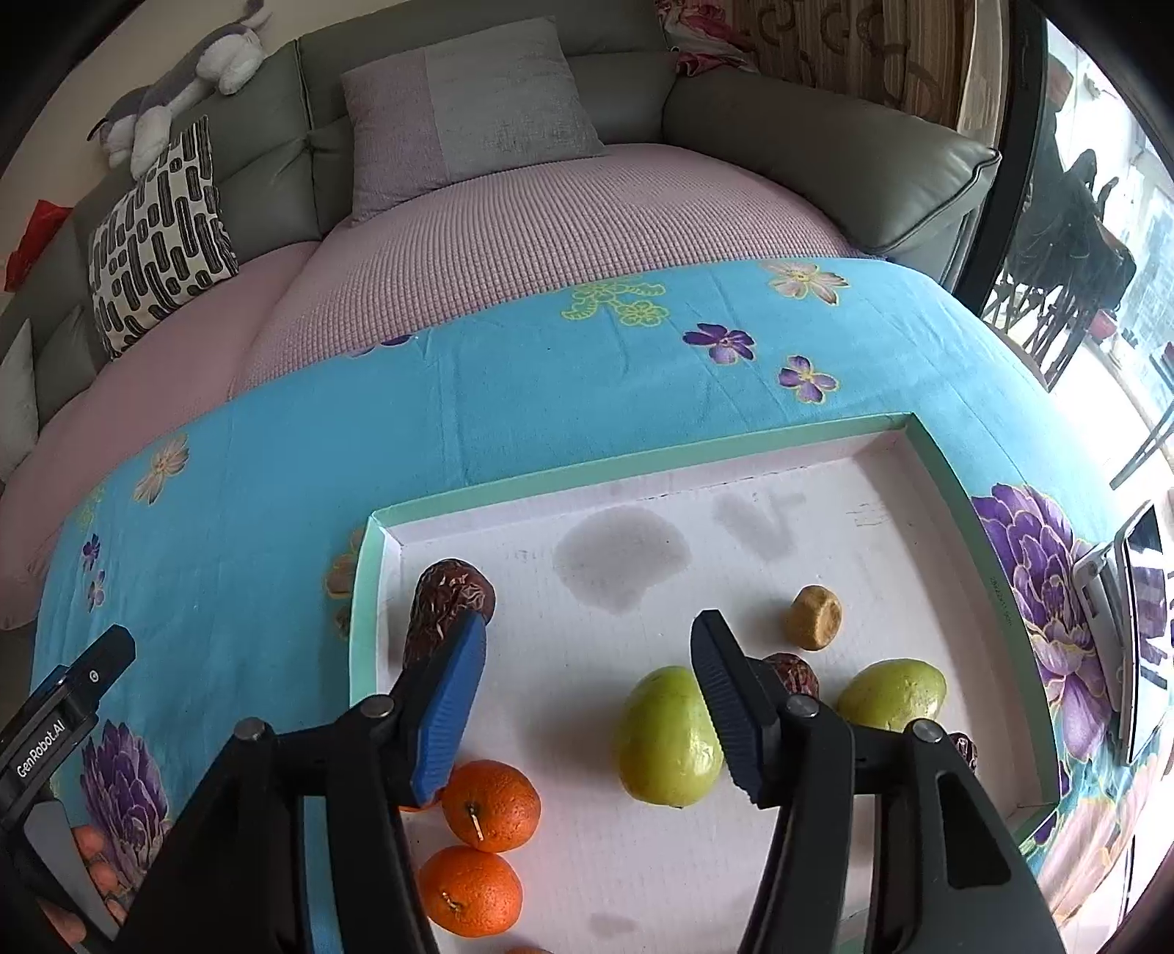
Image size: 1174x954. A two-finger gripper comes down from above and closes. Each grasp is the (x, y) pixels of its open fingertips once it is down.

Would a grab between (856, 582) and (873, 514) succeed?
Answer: No

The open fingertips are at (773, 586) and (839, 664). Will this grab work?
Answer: Yes

